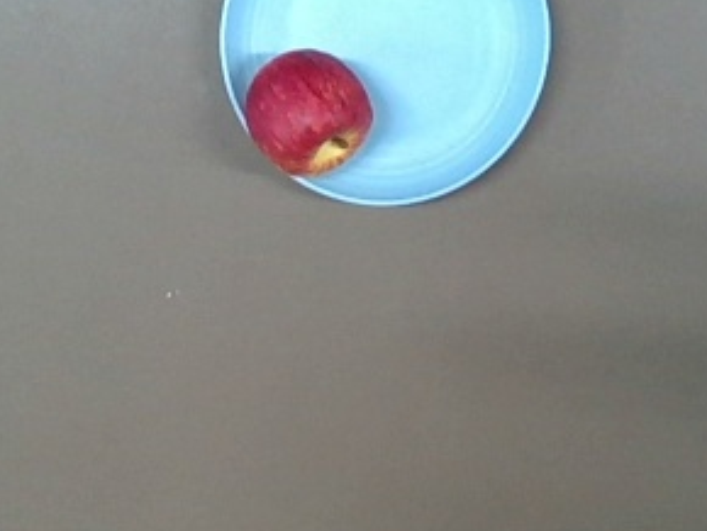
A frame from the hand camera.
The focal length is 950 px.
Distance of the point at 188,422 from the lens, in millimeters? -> 650 millimeters
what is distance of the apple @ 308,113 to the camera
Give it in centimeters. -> 53.3 centimeters
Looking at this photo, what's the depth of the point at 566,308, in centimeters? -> 62.8 centimeters
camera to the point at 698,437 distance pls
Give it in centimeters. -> 64.5 centimeters
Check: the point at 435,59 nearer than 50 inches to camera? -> Yes
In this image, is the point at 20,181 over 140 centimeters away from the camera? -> No
